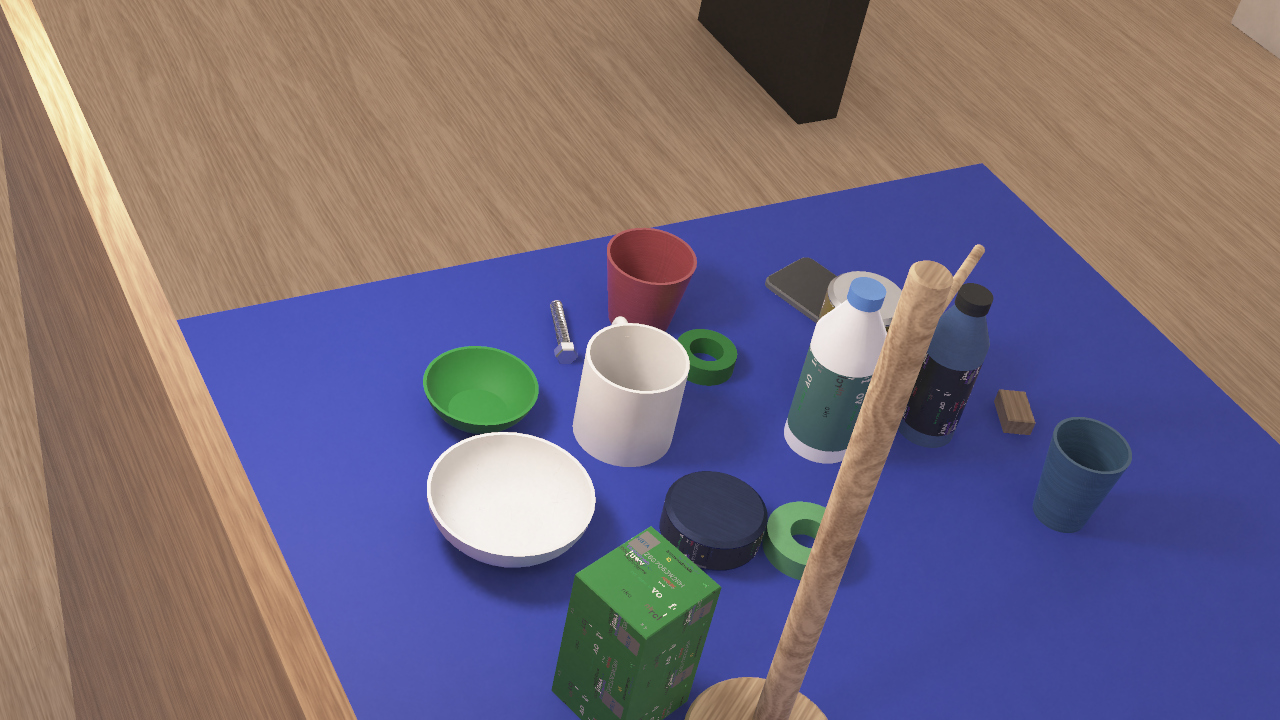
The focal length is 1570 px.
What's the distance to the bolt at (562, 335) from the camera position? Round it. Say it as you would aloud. one hundred forty-three centimetres
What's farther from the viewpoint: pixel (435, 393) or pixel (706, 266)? pixel (706, 266)
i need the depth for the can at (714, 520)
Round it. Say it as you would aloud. one hundred twenty-six centimetres
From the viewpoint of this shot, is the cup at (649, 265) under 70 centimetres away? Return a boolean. false
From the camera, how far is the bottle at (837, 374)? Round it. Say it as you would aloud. one hundred thirty-one centimetres
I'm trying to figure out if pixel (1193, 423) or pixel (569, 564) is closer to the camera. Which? pixel (569, 564)
